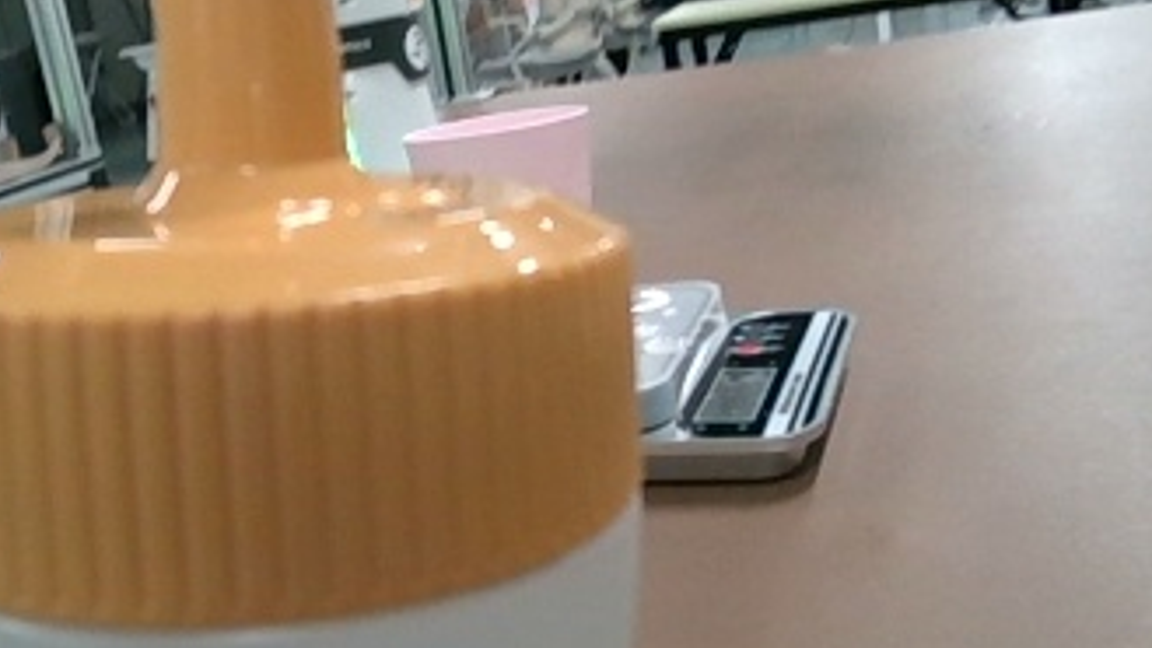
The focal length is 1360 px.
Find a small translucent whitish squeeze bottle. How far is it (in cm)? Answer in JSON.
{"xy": [260, 439], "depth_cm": 7.4}
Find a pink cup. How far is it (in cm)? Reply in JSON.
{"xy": [540, 148], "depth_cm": 52.2}
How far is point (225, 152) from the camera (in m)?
0.092
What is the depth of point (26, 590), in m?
0.077
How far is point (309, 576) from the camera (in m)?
0.076
